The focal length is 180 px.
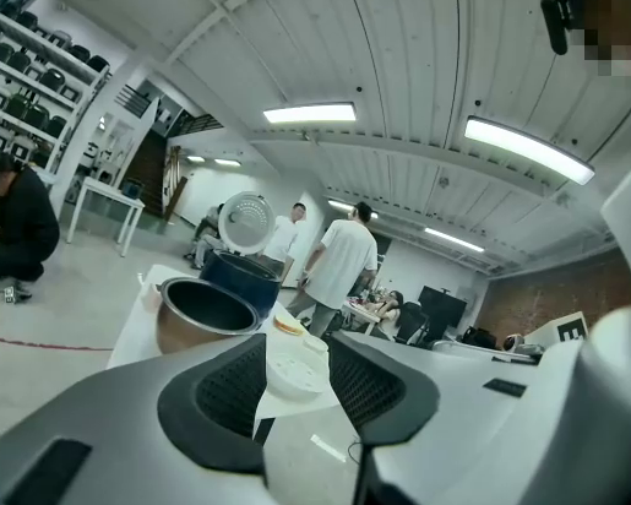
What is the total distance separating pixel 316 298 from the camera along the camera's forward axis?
62.13 inches

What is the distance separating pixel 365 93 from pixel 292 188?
8.801ft

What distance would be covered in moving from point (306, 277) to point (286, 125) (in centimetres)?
255.9

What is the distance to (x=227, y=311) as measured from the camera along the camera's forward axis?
46.0cm

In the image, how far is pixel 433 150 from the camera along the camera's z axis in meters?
1.85

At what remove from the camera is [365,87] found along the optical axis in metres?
1.49

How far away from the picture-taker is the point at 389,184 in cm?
317.6

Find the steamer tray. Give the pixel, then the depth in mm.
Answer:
(299,367), 531 mm

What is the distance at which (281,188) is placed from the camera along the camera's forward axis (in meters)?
4.11

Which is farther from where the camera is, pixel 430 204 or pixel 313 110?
pixel 430 204

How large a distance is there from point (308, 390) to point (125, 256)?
9.332 feet

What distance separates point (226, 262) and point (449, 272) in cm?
541.5

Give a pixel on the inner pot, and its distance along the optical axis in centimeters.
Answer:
(205, 309), 43.9 centimeters

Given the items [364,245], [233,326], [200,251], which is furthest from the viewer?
[200,251]

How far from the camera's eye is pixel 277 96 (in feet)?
6.61

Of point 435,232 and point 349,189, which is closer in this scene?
point 435,232

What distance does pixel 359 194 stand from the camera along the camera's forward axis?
413.4cm

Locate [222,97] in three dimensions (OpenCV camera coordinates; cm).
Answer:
(-151.9, -262.5, 229.2)

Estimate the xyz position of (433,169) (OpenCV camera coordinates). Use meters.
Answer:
(1.661, -1.126, 2.245)
